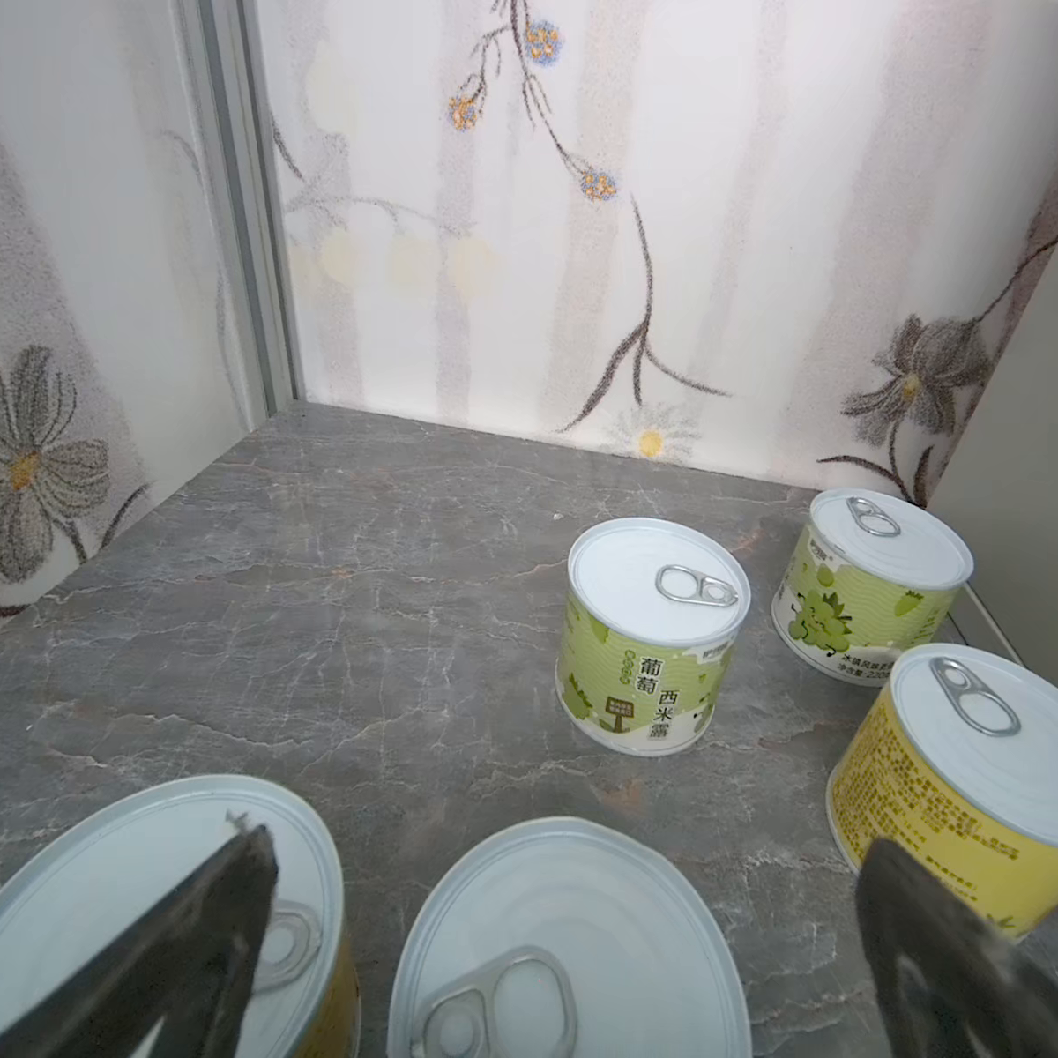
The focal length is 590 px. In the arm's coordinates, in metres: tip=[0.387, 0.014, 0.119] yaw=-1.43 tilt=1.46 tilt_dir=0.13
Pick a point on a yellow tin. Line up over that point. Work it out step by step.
Yellow tin: pixel (978, 787)
Spot straight below the gripper: (529, 1010)
Offset right in the image ≈ 0.134 m
Offset up in the image ≈ 0.057 m
Image right, in the arm's axes = (cos(yaw), sin(yaw)) = (cos(-1.43), sin(-1.43)) = (0.140, -0.990)
Image up, in the arm's axes = (-sin(yaw), cos(yaw)) = (0.990, 0.140)
Move = offset right · image right + offset up · image up = 0.134 · (0.140, -0.990) + 0.057 · (0.990, 0.140) = (0.075, -0.125) m
Target = tip + move = (0.387, 0.014) + (0.075, -0.125) = (0.462, -0.111) m
Length of the move = √(0.075² + (-0.125)²) = 0.146 m
Lined up already (within 0.02 m)? 0.146 ≥ 0.02, so no
